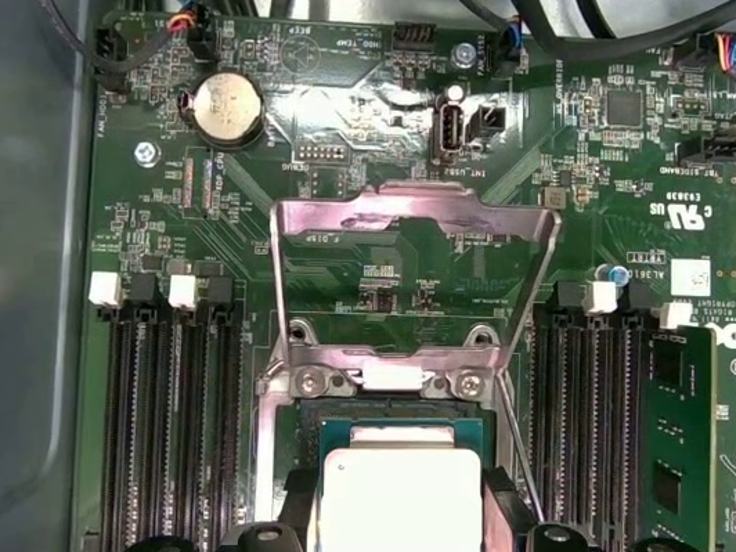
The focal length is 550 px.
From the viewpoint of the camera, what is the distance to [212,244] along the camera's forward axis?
0.534ft

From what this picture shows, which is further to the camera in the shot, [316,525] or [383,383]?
[383,383]

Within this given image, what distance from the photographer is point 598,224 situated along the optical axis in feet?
0.557

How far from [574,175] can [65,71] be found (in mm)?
151

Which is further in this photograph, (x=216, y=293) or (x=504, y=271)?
(x=504, y=271)

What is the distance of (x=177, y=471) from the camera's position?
6.27 inches

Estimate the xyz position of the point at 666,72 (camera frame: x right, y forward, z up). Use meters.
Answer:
(0.095, 0.172, 0.065)

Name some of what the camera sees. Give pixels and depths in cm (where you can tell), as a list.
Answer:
- raised metal load plate [410, 201]
- cpu [399, 511]: 14.3 cm

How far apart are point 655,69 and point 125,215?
0.171m

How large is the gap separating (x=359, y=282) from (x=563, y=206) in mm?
67

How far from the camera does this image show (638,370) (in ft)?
0.539

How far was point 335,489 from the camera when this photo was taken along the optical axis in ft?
0.472

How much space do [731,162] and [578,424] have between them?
9.6cm

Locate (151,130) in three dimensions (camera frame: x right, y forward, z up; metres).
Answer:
(-0.065, 0.162, 0.043)

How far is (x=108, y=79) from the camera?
0.154 meters

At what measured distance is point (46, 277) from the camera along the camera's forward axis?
14.4cm

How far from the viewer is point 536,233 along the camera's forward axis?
167 mm

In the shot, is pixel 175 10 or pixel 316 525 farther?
pixel 175 10
